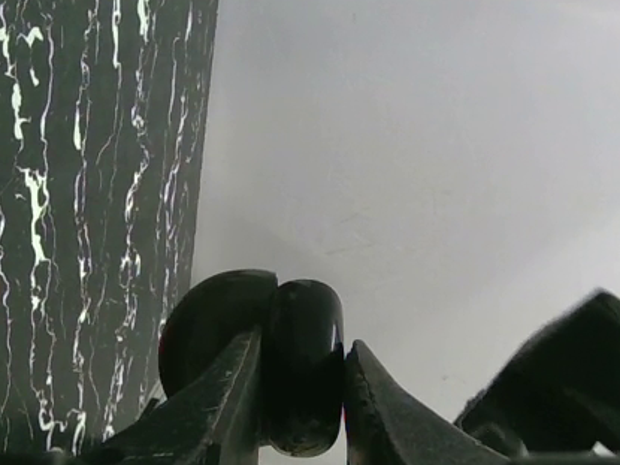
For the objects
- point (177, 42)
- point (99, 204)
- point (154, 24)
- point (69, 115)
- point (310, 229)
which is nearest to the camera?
point (69, 115)

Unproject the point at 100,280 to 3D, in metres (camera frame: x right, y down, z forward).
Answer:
(-0.164, 0.038, 0.457)

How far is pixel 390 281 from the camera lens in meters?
0.80

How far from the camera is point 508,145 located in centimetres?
73.1

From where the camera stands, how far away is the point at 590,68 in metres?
0.70

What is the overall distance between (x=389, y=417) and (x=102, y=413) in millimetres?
490

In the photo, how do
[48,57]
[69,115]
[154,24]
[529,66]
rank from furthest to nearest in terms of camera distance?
[529,66] > [154,24] > [69,115] > [48,57]

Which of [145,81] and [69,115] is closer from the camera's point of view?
[69,115]

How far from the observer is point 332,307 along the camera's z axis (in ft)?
0.47

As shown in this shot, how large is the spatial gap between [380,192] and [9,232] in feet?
1.71

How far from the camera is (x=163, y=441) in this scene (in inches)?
3.02

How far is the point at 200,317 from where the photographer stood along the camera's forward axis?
0.15 meters

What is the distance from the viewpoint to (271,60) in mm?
725

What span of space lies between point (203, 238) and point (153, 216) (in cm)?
23.5

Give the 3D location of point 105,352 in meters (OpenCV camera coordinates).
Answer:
(-0.176, 0.103, 0.497)

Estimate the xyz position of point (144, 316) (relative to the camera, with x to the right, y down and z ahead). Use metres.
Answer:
(-0.170, 0.086, 0.595)

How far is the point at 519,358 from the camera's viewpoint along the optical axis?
0.24 meters

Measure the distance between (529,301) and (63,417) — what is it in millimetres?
602

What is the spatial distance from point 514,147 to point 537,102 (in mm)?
58

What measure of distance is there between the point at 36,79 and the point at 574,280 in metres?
0.69

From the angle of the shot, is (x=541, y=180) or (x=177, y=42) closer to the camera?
(x=177, y=42)

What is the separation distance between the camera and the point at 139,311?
0.58 m

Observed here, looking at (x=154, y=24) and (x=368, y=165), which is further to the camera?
(x=368, y=165)
